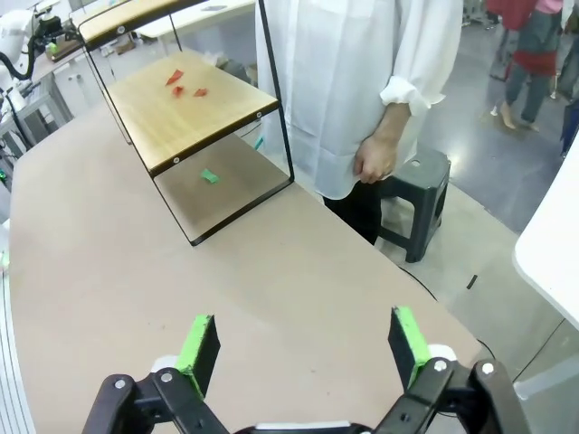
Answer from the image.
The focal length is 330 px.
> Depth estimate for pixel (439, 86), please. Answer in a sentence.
The estimated depth of pixel (439, 86) from the camera is 53.5 cm.
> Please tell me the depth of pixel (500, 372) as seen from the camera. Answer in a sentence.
Pixel (500, 372) has a depth from the camera of 7.8 cm.
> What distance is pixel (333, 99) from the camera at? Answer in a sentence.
Pixel (333, 99) lies at roughly 60.4 cm from the camera.
